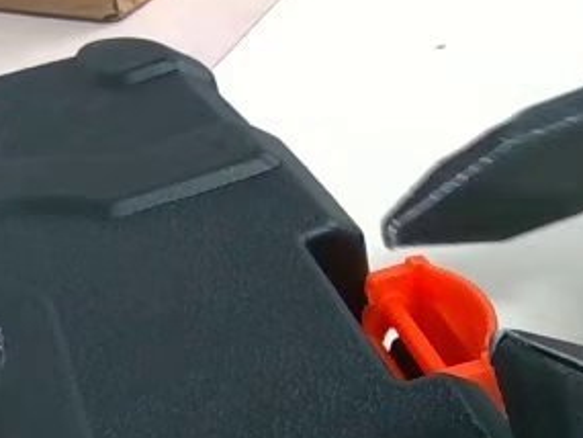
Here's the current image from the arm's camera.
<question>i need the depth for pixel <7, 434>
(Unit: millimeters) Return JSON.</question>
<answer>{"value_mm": 105}</answer>
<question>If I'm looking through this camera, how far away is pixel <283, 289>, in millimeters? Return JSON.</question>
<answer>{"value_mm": 127}</answer>
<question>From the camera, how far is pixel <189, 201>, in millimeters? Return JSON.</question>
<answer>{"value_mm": 148}</answer>
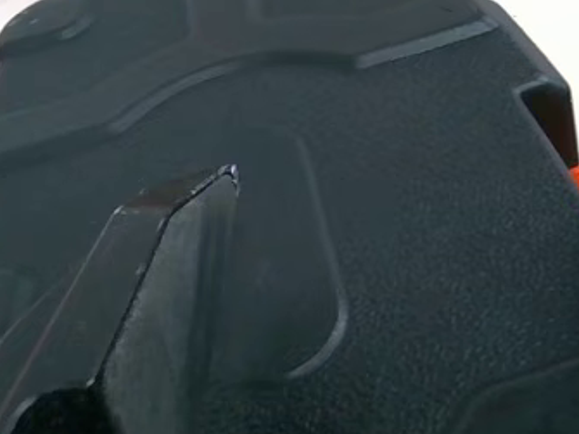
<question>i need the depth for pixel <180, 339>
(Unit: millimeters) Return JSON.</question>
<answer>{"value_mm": 84}</answer>
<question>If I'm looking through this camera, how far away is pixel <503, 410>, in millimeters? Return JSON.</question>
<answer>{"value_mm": 85}</answer>
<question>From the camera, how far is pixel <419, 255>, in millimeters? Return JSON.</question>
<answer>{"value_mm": 105}</answer>
